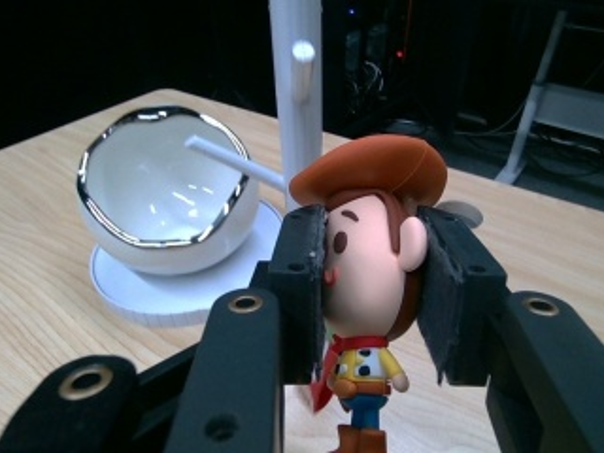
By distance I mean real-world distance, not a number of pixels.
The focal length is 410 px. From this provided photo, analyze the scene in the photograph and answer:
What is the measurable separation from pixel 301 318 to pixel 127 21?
127.2 centimetres

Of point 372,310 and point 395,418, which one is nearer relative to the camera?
point 372,310

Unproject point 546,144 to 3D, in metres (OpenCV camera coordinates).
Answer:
(1.154, -0.387, 1.836)

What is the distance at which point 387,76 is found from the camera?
1936 mm

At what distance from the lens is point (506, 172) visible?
5.199 feet

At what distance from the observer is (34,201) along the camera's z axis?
462mm

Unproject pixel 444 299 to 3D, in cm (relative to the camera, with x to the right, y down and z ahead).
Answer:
(2.9, 1.5, 8.1)

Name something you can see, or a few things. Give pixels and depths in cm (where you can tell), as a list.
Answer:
- chrome-rimmed white bowl [163, 189]: 37.1 cm
- white stand [301, 93]
- cowboy figurine [370, 284]: 9.1 cm
- desk [21, 274]: 37.4 cm

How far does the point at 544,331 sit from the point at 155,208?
0.346 metres

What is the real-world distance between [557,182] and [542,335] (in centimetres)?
185.9

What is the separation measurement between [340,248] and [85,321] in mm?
298

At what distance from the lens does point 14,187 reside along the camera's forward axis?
48.5cm

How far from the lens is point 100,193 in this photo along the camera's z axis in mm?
328

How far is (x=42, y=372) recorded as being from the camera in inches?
11.61

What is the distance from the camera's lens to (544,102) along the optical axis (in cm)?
142.3

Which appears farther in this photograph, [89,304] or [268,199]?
[268,199]

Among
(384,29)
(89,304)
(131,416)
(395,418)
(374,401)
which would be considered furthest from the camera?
(384,29)

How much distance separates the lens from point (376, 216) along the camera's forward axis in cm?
9.7
